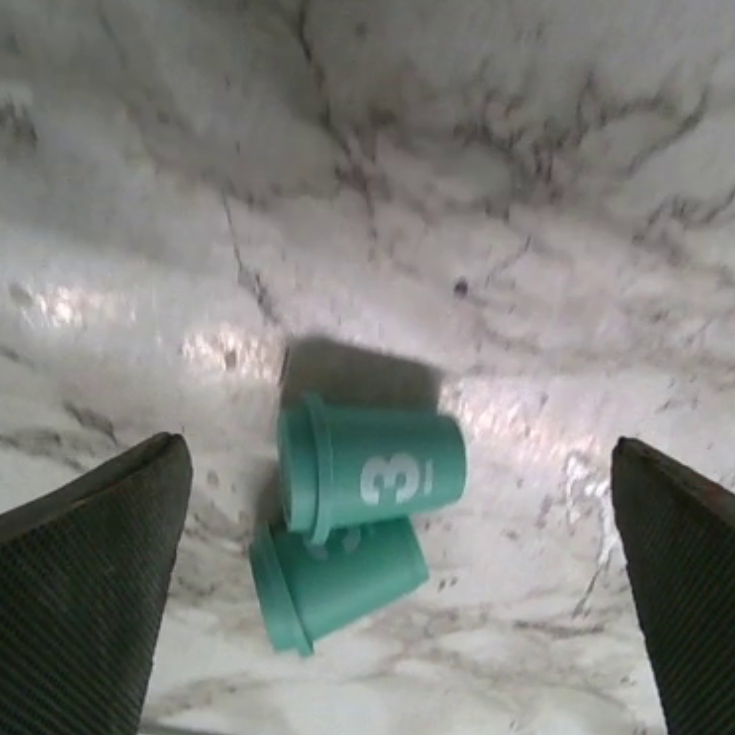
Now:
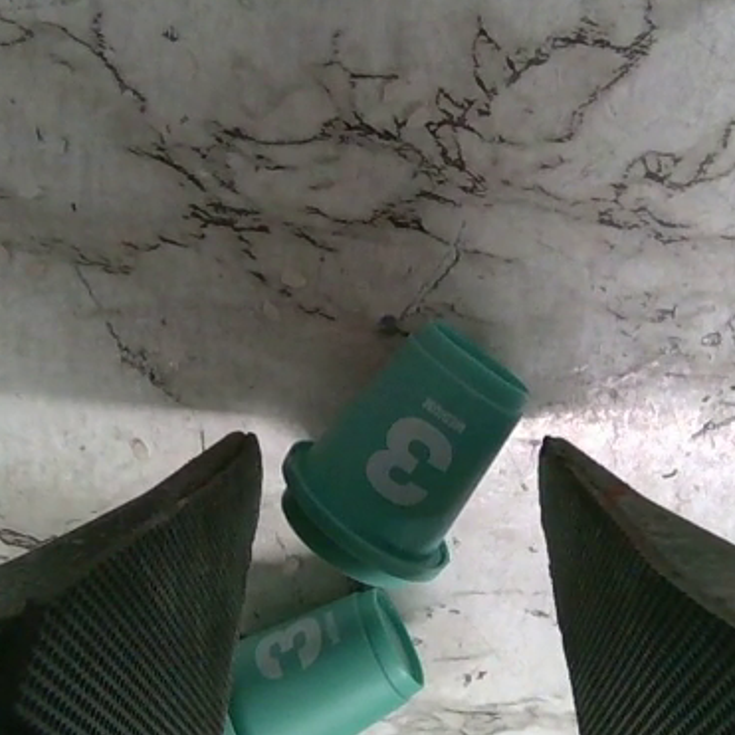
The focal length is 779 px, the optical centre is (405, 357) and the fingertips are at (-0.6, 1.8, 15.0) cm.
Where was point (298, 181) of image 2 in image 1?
[425, 166]
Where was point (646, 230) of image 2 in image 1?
[663, 253]
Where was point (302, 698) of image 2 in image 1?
[342, 577]
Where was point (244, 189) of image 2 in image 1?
[382, 163]
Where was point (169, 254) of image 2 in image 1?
[305, 202]
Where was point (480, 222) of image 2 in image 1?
[550, 225]
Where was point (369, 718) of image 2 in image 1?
[381, 602]
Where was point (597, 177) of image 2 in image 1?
[640, 207]
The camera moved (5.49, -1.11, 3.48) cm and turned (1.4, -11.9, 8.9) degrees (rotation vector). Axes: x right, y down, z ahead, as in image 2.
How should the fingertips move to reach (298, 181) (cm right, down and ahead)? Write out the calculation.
Match in image 1: (425, 166)
Lens distortion: small
Corrected for the turn = (425, 166) rotated by (-1.4, 11.9, -8.9) degrees = (560, 168)
Shift in x = 560 - 298 = 262 px
Pixels from centre = 560 - 405 = 155 px
Depth = (focal length × move right - pixels from centre × move ahead) / shift = (779 × 5.49 - 155 × 3.48) / 262 = (4276.71 - 539.4) / 262 = 3737.31 / 262 = 14.3 cm
Right of the camera = (x - centre x) × depth / focal length = (298 - 405) × 14.3 / 779 = -2.0 cm
Down from the camera = (y - centre y) × depth / focal length = (181 - 357) × 14.3 / 779 = -3.2 cm
From the fingertips = (right, down, depth) - fingertips = (-2.0, -3.2, 14.3) - (-0.6, 1.8, 15.0) = (-1.4, -5.0, -0.7) cm
Between the fingers? no
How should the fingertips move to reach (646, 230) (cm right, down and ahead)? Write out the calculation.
Match in image 1: (663, 253)
Lens distortion: small
Corrected for the turn = (663, 253) rotated by (-1.4, 11.9, -8.9) degrees = (836, 208)
Shift in x = 836 - 646 = 190 px
Pixels from centre = 836 - 405 = 431 px
Depth = (focal length × move right - pixels from centre × move ahead) / shift = (779 × 5.49 - 431 × 3.48) / 190 = (4276.71 - 1499.88) / 190 = 2776.83 / 190 = 14.6 cm
Right of the camera = (x - centre x) × depth / focal length = (646 - 405) × 14.6 / 779 = 4.5 cm
Down from the camera = (y - centre y) × depth / focal length = (230 - 357) × 14.6 / 779 = -2.4 cm
From the fingertips = (right, down, depth) - fingertips = (4.5, -2.4, 14.6) - (-0.6, 1.8, 15.0) = (5.1, -4.2, -0.4) cm
Between the fingers? no
